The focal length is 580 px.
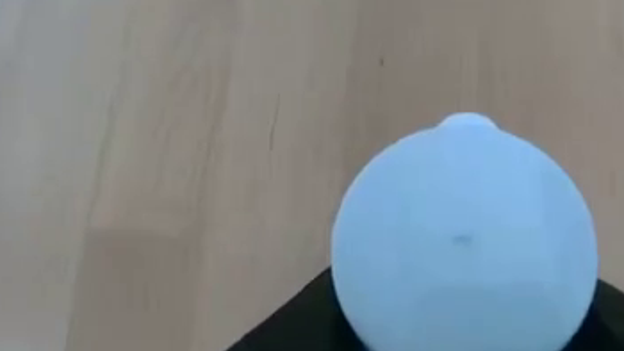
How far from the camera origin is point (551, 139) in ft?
0.64

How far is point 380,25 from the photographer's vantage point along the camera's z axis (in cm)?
22.3

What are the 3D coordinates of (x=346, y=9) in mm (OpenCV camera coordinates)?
(14, -65, 229)

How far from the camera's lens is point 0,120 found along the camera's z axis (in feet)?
0.83

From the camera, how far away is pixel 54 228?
0.763 feet

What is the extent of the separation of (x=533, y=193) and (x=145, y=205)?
0.17m

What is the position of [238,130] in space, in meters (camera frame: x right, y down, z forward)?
(-0.027, -0.017, 0.225)

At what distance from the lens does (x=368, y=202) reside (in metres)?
0.09

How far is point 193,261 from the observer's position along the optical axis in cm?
21.5

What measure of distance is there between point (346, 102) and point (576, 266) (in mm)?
147

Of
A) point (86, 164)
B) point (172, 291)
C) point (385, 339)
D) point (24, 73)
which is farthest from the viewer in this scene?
point (24, 73)

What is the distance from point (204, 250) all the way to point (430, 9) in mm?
124

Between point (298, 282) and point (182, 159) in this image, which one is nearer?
point (298, 282)

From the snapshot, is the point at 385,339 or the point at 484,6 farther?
the point at 484,6

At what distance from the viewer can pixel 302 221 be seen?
20.8cm

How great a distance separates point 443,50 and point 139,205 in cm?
12.8

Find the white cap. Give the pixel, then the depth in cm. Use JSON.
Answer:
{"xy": [361, 312], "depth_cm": 8.2}

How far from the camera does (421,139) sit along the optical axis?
0.291 ft
